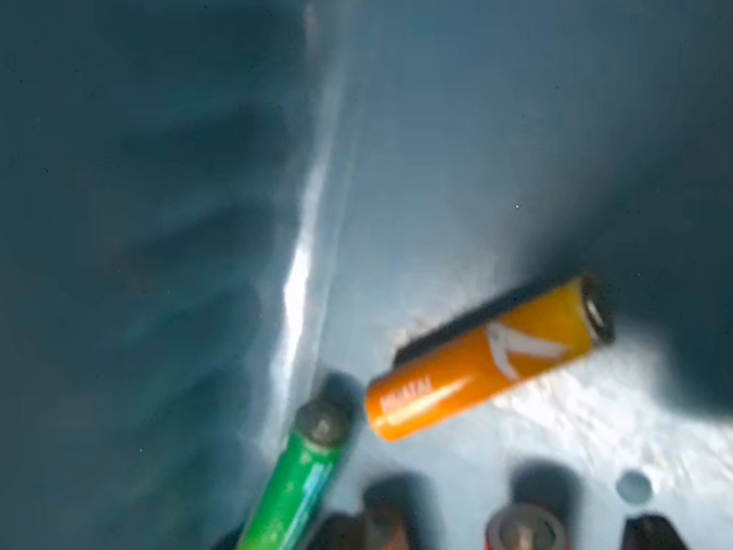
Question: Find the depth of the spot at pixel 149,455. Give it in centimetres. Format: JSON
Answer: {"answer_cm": 13}

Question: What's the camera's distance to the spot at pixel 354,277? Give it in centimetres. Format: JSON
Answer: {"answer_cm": 13}

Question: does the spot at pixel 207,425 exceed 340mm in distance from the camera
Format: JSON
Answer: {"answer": false}

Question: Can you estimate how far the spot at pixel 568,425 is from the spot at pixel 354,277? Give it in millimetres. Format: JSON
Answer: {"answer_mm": 42}

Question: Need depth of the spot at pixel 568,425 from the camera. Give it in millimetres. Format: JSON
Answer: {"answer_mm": 120}

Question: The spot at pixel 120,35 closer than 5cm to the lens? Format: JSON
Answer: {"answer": false}

